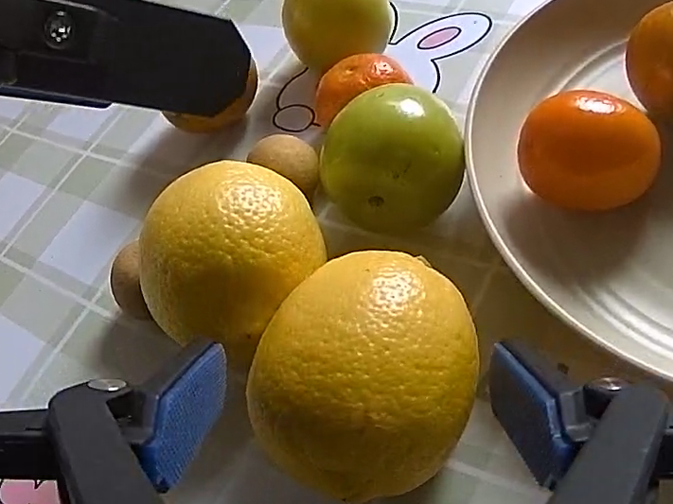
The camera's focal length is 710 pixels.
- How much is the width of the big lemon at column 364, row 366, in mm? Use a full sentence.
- The span of the big lemon at column 364, row 366 from edge to edge is 50 mm.
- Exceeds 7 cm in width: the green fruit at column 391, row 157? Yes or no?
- no
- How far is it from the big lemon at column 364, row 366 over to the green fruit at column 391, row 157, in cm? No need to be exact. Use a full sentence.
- The Euclidean distance from the big lemon at column 364, row 366 to the green fruit at column 391, row 157 measures 8 cm.
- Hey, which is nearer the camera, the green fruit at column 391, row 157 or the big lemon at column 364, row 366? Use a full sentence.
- The green fruit at column 391, row 157 and the big lemon at column 364, row 366 differ in depth, and the closer of them is the big lemon.
